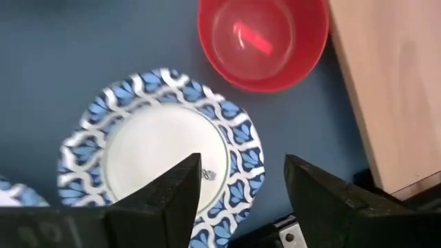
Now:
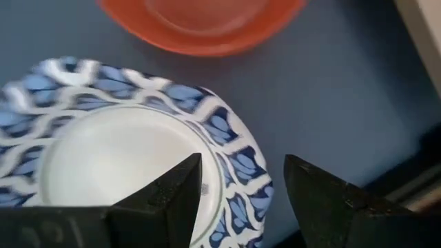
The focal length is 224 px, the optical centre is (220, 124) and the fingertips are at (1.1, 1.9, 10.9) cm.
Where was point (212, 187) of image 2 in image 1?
[218, 176]
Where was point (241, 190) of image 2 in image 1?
[243, 176]
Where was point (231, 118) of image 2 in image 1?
[252, 129]
